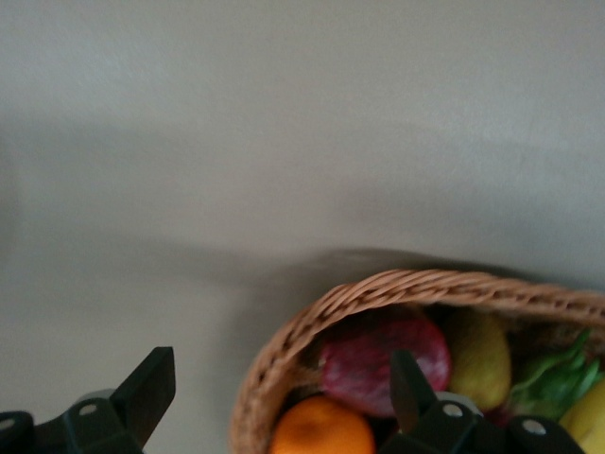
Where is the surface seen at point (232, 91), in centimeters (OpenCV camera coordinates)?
(-5.1, -9.6, 25.2)

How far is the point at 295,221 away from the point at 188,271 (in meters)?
0.092

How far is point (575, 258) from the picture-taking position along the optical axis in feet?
0.927

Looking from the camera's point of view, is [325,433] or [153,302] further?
[153,302]

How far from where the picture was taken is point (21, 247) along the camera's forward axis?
27.6 centimetres

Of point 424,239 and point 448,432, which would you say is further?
point 424,239

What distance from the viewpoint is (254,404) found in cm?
23.6

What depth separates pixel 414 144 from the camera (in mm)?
261

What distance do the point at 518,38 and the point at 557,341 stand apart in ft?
0.739

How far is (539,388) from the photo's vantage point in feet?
0.849

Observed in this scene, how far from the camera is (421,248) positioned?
0.279 meters

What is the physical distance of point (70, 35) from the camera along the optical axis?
0.242 metres

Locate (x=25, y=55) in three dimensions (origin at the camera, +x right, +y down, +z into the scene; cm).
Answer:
(-18.9, -11.8, 24.5)

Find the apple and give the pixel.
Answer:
(383, 365)

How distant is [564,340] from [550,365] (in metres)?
0.033

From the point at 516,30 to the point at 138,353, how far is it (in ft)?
1.208

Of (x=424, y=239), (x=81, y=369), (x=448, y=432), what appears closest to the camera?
(x=448, y=432)

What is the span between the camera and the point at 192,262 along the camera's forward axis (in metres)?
0.281
